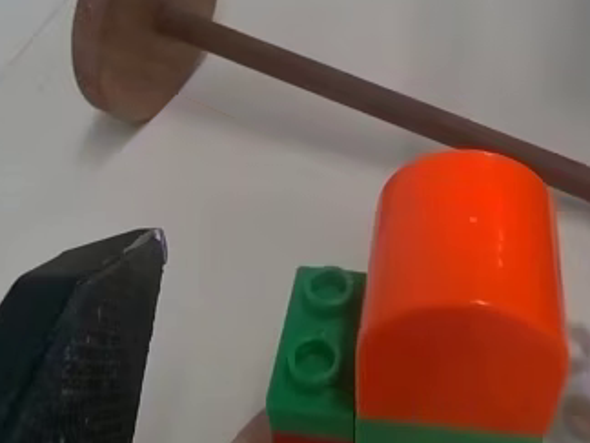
range to the spot at (x=421, y=13): 14 in
the spot at (x=13, y=398) ↔ the spot at (x=30, y=72) distance: 12 in
distance from the spot at (x=297, y=81) to the spot at (x=414, y=330): 7 in
